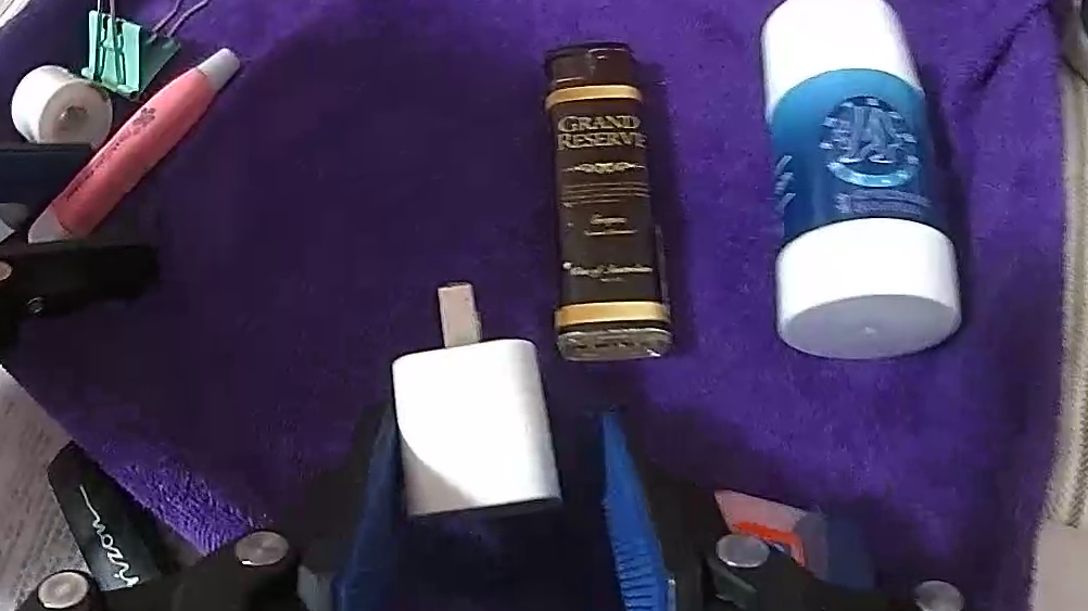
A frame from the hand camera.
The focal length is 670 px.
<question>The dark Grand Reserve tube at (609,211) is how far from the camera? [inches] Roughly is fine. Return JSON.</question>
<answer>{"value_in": 6}</answer>
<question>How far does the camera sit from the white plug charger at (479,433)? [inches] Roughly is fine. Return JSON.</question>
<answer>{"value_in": 4}</answer>
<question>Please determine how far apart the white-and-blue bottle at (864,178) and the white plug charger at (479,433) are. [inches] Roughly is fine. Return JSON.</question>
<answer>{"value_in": 3}</answer>
